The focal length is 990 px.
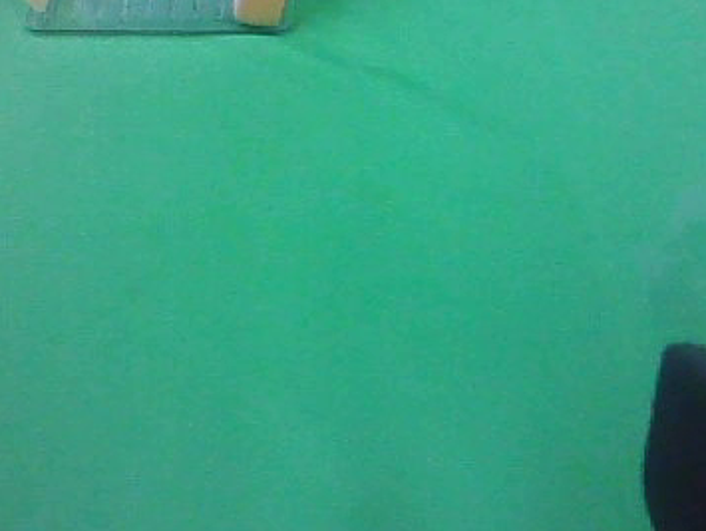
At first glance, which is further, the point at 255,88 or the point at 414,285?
the point at 255,88

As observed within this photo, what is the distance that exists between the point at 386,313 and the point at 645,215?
10.8cm

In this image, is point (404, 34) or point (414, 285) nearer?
point (414, 285)

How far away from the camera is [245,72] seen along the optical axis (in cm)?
41.1

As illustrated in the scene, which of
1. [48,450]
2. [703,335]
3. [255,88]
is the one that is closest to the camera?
[48,450]

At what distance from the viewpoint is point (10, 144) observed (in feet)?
1.278

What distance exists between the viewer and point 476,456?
340mm

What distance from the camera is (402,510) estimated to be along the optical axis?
1.087 feet

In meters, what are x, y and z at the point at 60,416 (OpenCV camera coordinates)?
(-0.099, 0.051, 0.340)

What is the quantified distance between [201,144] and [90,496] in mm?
140

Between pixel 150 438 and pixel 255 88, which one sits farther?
pixel 255 88

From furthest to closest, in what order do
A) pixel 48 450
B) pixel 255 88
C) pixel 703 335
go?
pixel 255 88, pixel 703 335, pixel 48 450

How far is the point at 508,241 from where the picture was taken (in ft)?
1.240

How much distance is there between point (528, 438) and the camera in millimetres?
344

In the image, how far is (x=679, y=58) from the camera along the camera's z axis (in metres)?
0.424

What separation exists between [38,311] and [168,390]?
57 millimetres

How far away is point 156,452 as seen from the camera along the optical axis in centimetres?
33.6

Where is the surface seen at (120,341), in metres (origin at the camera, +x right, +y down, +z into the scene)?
(-0.082, 0.027, 0.353)

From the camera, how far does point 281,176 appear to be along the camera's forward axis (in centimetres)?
38.8

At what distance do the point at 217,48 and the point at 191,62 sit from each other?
0.52 inches

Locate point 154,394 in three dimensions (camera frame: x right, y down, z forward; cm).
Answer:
(-6.8, 4.4, 34.4)

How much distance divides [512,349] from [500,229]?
48 mm
